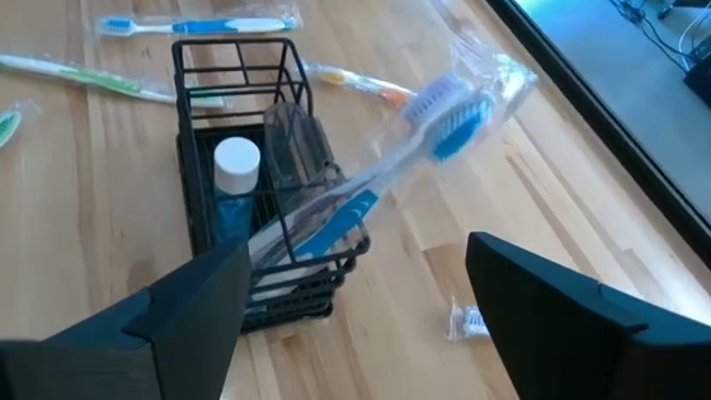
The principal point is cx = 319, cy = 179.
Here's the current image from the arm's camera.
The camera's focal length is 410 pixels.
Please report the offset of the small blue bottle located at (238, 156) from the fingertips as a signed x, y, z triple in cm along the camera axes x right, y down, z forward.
(-5.4, -2.9, 9.4)
